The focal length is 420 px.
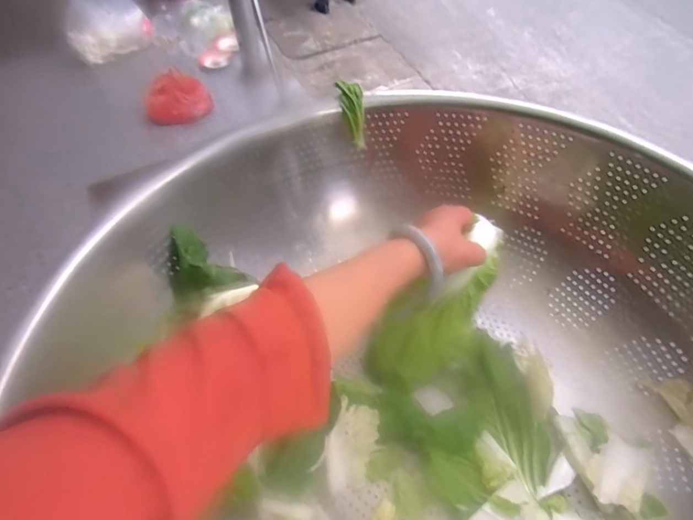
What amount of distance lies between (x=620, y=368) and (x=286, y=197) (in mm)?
440

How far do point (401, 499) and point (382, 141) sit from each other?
413mm

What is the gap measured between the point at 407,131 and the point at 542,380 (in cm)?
33.3

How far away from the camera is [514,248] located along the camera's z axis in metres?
0.556

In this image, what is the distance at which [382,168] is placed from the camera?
57.0cm

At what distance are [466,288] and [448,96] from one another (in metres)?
0.237

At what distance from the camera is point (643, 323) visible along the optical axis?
0.468 metres

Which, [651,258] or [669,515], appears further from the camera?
[651,258]

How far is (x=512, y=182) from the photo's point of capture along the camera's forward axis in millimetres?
543

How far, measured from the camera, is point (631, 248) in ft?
1.571

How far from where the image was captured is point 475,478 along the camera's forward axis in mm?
403

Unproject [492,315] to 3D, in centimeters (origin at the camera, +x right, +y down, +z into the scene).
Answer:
(18.4, 7.0, 52.6)

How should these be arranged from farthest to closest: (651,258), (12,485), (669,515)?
(651,258) → (669,515) → (12,485)

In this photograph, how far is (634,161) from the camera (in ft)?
1.484

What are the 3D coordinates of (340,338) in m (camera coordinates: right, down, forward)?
(-0.004, 0.061, 0.325)

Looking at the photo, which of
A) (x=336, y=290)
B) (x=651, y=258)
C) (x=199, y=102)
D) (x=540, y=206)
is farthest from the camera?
(x=199, y=102)

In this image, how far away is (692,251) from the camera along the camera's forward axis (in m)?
0.433

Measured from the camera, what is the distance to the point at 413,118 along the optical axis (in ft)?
1.742

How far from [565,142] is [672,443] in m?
0.331

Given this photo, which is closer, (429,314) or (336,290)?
(336,290)

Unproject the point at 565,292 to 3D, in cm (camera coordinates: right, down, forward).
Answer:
(27.1, 4.1, 51.7)

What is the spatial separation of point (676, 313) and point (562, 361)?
0.125 m

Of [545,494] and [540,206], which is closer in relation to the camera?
[545,494]
